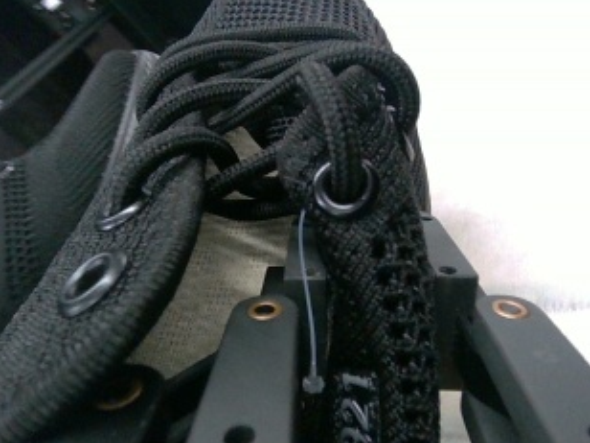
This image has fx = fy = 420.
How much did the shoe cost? I can't tell the shoe's price from this photo.
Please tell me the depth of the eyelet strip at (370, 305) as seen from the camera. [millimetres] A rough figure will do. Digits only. 73
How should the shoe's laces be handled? Pull them gently and one strand at a time, so the loops don't tangle or snag on the gripper.
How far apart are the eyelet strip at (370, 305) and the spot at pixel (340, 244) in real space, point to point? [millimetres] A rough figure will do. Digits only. 12
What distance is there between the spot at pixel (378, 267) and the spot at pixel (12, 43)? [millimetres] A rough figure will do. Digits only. 1533
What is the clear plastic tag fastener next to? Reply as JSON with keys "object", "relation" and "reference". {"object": "clear plastic tag fastener", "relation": "next to", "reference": "black mesh shoe fabric"}
